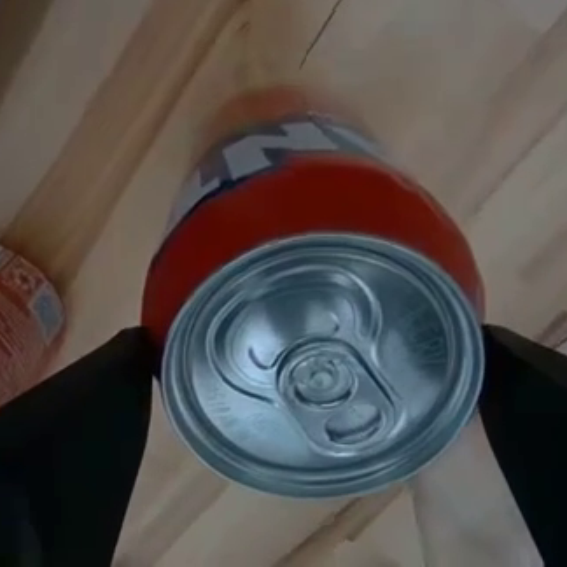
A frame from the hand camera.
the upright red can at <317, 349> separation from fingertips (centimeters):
1.2
